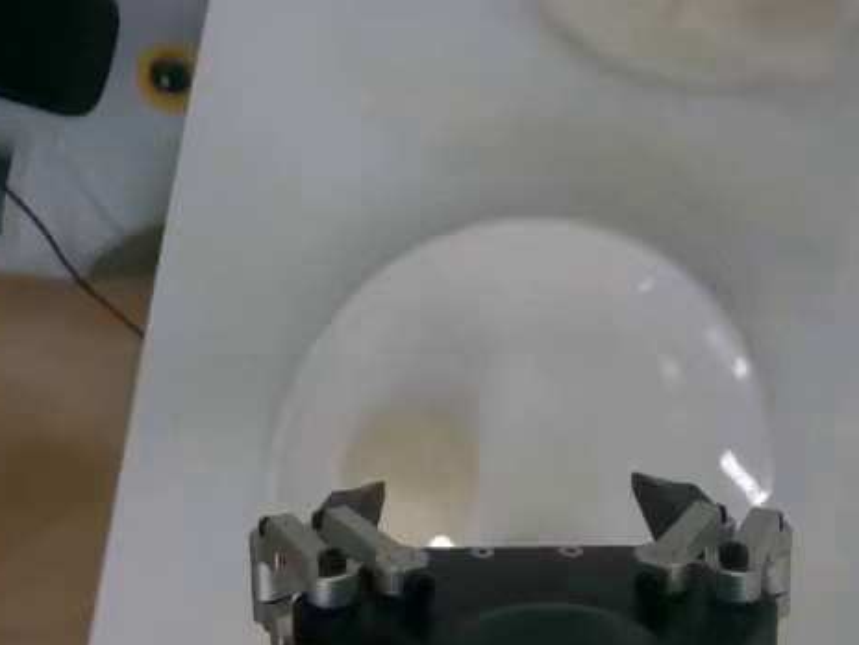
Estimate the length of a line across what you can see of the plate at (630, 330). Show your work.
Physical size ≈ 28.5 cm
Edge pixels: (292, 387), (753, 376)
Size in the image = √((753 − 292)² + (387 − 376)²) = 461 px
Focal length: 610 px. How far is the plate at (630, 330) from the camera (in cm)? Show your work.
Depth = focal length × physical size ÷ size in the image = 610 × 28.5 ÷ 461 = 37.7 cm
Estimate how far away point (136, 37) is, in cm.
78.8
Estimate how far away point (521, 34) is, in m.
0.380
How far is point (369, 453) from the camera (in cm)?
36.4
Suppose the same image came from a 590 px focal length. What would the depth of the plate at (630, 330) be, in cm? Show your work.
Depth = focal length × physical size ÷ size in the image = 590 × 28.5 ÷ 461 = 36.5 cm
